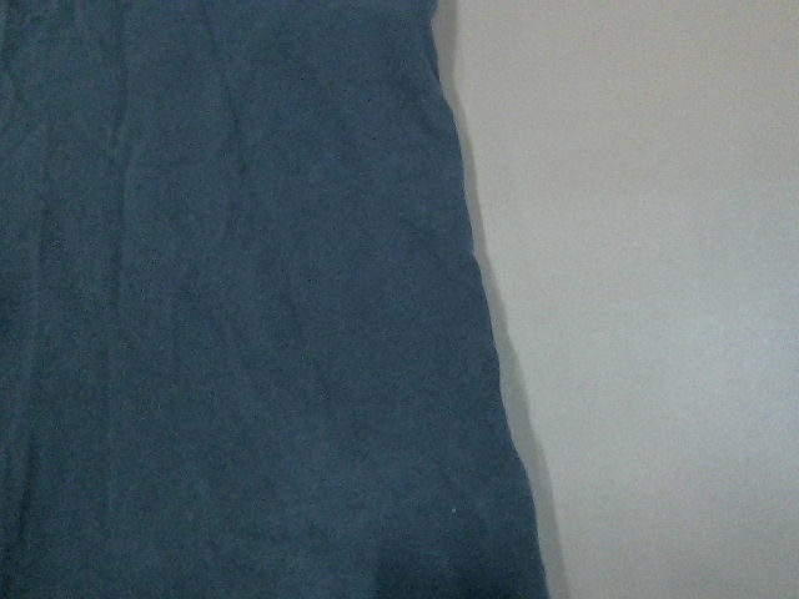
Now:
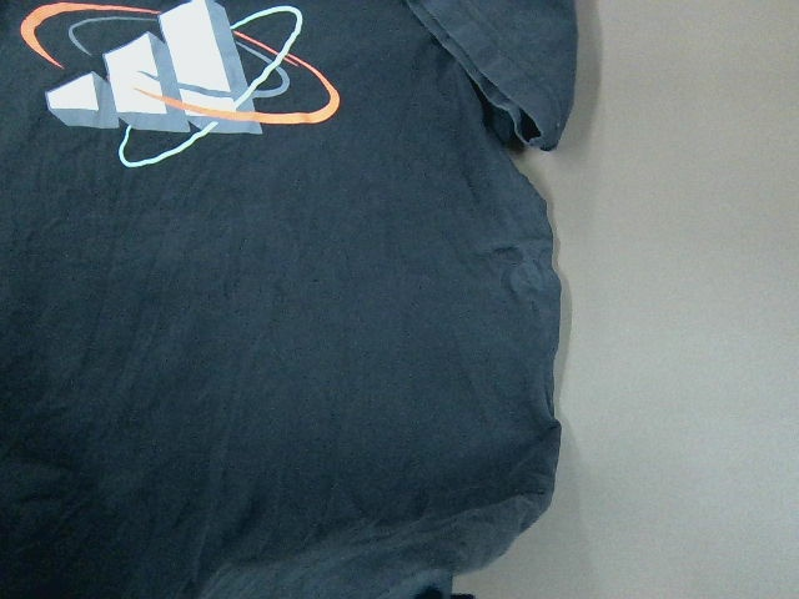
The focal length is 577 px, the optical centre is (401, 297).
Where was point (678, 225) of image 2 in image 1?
out of view
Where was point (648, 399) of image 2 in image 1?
[580, 88]
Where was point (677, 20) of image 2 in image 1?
out of view
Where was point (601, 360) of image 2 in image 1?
[506, 48]
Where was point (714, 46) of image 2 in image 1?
out of view
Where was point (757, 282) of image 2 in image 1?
out of view
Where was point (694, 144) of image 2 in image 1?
out of view
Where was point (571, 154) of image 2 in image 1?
out of view
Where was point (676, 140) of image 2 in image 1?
out of view
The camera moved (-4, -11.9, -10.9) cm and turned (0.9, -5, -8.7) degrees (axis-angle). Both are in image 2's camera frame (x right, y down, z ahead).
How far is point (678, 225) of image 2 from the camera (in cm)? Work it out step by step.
In image 1: out of view, so can't triangulate
Depth ~ 34.3 cm
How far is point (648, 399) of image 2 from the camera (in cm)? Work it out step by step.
In image 1: (580, 88)
Lens distortion: small
Corrected for the turn = (580, 88) rotated by (-0.9, 5, 8.7) degrees = (666, 125)
Disparity in y = 125 - 399 = -274 px
Pixels from centre = 125 - 297 = -172 px
Depth = (focal length * move down - pixels from centre * move ahead) / disparity = (577 * (-11.9) - (-172) * (-10.9)) / (-274) = (-6866.3 - 1874.8) / (-274) = -8741.1 / (-274) = 31.9 cm
